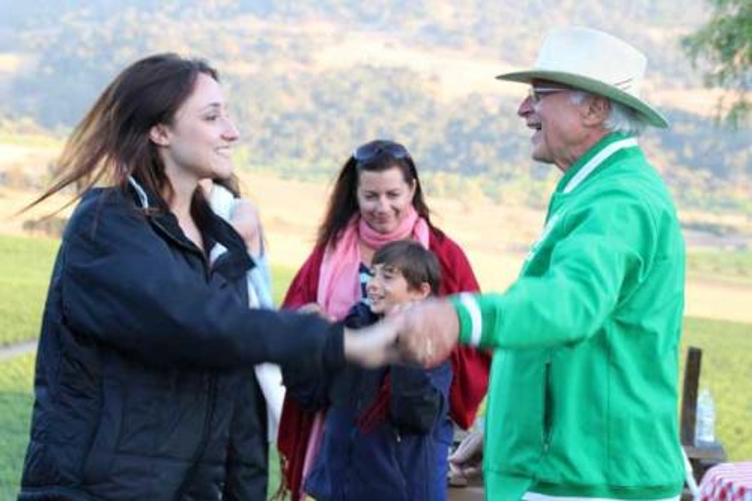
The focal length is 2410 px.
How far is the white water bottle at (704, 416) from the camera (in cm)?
1172.7
